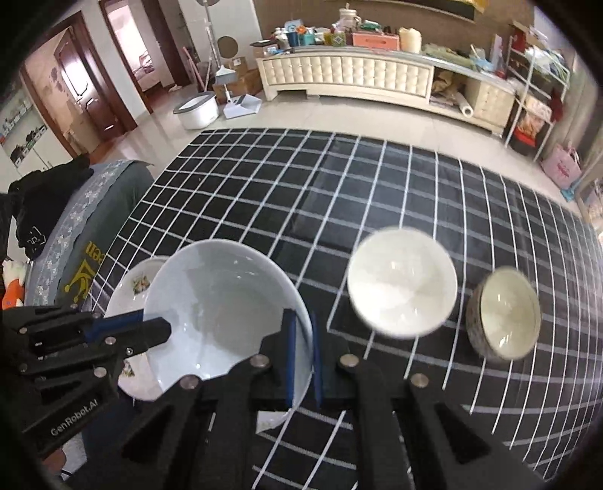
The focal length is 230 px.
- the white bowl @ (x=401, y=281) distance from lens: 246 mm
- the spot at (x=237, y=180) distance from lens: 381 mm
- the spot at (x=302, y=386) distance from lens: 105 mm
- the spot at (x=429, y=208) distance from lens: 301 mm
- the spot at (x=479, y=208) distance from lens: 288 mm
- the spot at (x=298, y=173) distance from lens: 367 mm
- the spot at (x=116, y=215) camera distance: 533 mm
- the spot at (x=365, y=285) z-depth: 232 mm
